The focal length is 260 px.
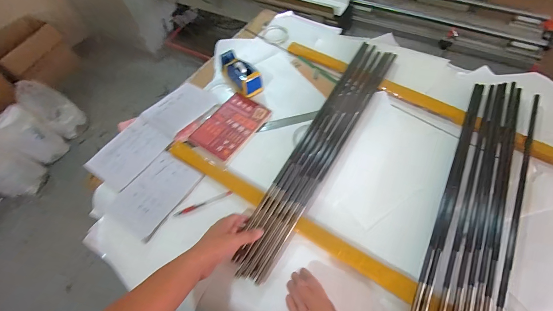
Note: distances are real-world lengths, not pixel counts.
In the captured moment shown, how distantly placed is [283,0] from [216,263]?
1.64 meters

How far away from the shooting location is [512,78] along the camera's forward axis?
71.4 cm

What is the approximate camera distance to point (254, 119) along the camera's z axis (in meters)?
0.71

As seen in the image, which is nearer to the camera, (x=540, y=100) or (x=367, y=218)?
(x=367, y=218)

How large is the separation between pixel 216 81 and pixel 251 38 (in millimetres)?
218

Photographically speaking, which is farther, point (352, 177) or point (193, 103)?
point (193, 103)

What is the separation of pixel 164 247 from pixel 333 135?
0.47 m

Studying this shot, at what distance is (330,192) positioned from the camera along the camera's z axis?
1.935 feet

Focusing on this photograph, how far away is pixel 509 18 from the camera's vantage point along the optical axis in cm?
138.2

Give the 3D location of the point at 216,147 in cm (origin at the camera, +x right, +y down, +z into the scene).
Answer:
(-15.5, -2.1, 67.2)

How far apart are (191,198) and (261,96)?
356 millimetres

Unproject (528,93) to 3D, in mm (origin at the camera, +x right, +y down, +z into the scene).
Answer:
(667, -165, 685)

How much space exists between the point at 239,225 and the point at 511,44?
148.4 centimetres

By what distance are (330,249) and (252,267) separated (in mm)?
159

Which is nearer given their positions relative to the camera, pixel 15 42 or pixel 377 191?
pixel 377 191

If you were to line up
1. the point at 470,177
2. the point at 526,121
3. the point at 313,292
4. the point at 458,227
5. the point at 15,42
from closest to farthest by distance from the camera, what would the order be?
the point at 313,292, the point at 458,227, the point at 470,177, the point at 526,121, the point at 15,42

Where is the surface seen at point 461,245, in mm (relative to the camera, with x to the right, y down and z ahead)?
(358, 175, 501)

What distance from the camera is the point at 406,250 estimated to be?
1.684 feet

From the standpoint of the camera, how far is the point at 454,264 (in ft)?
1.59

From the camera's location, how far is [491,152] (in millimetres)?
605

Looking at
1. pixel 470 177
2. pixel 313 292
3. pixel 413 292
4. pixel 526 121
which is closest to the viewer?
pixel 313 292

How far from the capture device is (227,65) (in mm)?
779

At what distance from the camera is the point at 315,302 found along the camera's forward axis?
0.39 meters
